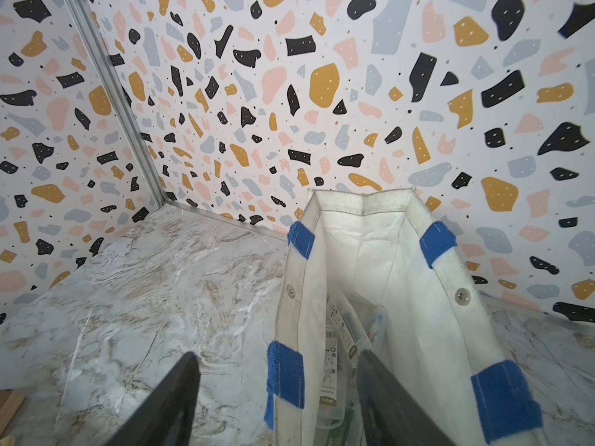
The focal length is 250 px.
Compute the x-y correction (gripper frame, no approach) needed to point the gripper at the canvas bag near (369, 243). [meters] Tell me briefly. Move the gripper 0.131 meters right and 0.105 meters down.
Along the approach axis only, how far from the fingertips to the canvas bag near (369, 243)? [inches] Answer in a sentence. Measured along the approach axis, the fingertips are short of the canvas bag near (369, 243) by 10.0 inches.
